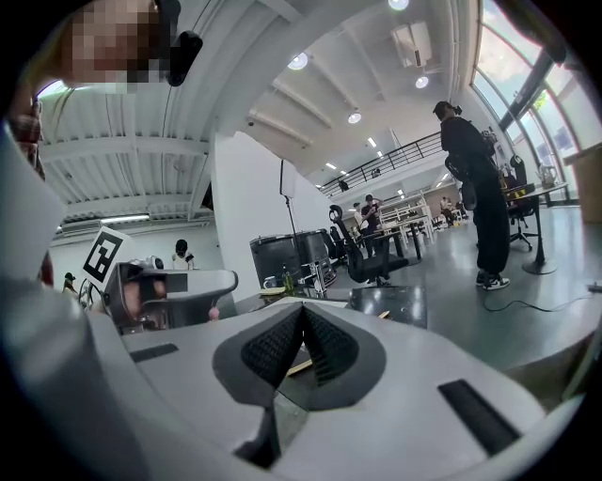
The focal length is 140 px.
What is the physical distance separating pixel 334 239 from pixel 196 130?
3.793 metres

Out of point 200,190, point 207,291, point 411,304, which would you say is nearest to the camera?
point 207,291

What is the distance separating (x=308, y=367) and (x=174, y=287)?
0.324 meters

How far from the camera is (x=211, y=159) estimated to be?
4.703 ft

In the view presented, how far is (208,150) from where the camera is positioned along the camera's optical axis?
1.654 m

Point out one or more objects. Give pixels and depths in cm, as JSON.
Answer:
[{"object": "squeegee", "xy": [299, 367], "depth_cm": 25.7}]

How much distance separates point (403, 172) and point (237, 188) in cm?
580.2

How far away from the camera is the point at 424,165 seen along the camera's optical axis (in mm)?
3933

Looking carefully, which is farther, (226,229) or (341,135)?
(341,135)

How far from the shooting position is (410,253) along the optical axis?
2.898 metres

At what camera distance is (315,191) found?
161.59 inches

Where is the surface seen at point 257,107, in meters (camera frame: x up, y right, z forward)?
(5.002, -1.772, 4.233)

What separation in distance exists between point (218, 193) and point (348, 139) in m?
7.013

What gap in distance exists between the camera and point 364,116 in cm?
492.7

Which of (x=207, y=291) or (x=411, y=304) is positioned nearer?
(x=207, y=291)

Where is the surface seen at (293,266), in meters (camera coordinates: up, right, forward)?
(-0.408, -0.137, 1.912)

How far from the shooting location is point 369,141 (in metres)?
5.999

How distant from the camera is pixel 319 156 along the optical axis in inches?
267.78
